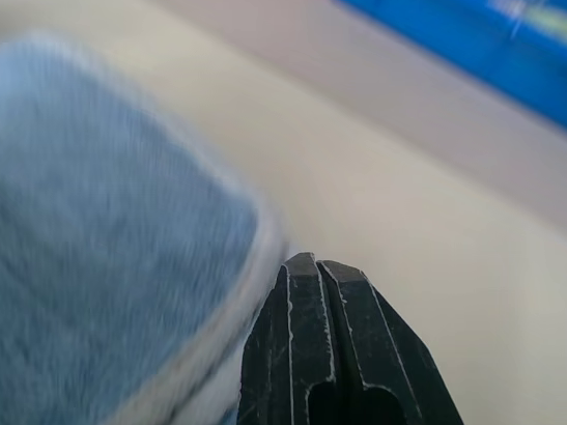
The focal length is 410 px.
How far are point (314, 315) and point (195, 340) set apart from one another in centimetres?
3.7

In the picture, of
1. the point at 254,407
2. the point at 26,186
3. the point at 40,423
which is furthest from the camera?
the point at 26,186

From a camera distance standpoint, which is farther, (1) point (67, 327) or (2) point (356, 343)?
(1) point (67, 327)

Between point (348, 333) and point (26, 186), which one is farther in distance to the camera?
point (26, 186)

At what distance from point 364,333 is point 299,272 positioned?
19 millimetres

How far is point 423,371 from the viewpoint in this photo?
61 millimetres

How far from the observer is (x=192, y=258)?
10.7cm

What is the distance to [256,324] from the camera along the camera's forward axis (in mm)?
69

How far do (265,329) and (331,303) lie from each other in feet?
0.043

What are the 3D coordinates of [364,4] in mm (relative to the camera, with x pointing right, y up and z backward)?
(71, 183, -365)

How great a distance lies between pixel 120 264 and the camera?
4.06 inches

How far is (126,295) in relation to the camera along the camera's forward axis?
9.8 centimetres

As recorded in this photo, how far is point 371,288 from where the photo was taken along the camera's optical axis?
0.075m

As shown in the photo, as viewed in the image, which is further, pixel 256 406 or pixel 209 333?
pixel 209 333

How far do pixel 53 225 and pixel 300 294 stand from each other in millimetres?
74

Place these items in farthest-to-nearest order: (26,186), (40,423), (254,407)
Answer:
(26,186), (40,423), (254,407)

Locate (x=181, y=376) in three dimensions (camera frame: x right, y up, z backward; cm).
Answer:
(-2.2, -3.5, -8.6)

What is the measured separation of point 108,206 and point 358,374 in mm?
86

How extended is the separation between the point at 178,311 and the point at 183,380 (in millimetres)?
17

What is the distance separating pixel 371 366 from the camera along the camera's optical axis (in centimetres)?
6.0

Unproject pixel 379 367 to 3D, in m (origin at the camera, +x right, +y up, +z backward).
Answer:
(0.014, -0.023, -0.060)

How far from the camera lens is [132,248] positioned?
107 mm

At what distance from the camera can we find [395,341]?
6.5 centimetres
